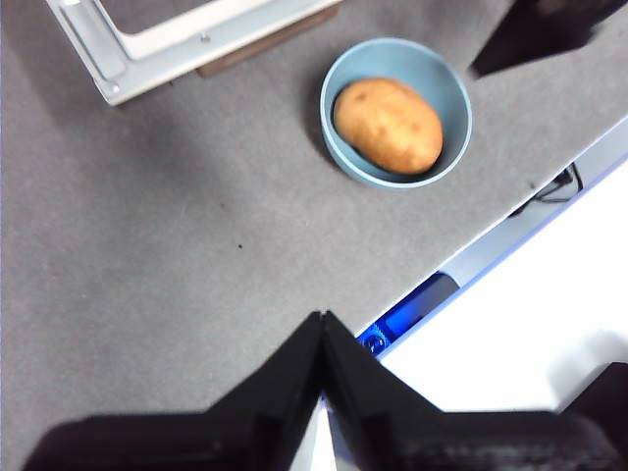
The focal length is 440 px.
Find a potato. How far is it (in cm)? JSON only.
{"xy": [383, 117], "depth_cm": 33.4}
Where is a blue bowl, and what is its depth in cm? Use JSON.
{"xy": [406, 61], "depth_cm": 36.4}
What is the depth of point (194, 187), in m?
0.36
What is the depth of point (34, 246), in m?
0.33
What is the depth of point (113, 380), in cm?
32.1
